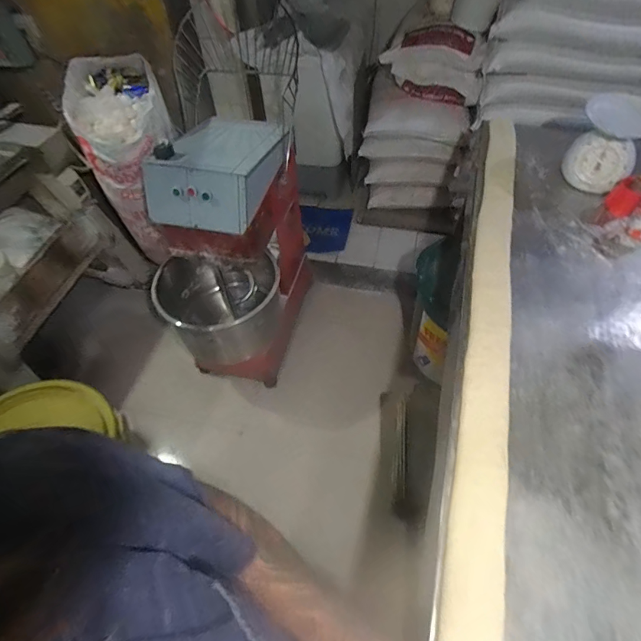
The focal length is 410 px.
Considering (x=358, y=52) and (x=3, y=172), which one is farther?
(x=358, y=52)

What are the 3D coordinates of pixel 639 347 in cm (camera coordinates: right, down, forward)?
(69.8, 5.9, 86.3)

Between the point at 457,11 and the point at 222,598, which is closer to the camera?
the point at 222,598

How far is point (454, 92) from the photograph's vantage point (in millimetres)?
1766

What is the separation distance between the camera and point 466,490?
0.679m

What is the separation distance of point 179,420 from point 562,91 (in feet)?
6.685

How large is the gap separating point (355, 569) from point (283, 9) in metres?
2.016

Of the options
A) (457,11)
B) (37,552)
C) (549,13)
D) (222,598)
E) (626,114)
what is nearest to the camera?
(37,552)

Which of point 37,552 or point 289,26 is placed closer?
point 37,552

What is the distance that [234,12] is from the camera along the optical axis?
57.32 inches

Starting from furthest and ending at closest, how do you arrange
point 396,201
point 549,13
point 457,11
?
point 396,201 → point 457,11 → point 549,13

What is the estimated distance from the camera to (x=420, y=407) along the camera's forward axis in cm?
128.4

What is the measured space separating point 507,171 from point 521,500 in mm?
896

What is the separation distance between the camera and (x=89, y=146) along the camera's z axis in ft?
4.210

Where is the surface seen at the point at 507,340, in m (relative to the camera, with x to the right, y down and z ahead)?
(0.391, 0.042, 0.832)

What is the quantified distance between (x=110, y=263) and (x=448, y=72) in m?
1.740

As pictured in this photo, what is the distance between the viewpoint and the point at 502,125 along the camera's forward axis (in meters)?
1.281

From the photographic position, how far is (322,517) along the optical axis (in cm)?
140.3

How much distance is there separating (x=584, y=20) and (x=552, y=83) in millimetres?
211

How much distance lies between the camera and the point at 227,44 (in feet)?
5.264

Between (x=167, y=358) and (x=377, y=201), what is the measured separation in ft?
4.331

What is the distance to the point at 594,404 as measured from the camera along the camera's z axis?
0.766 m

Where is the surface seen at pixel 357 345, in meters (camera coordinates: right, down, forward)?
(0.168, 0.113, 1.808)
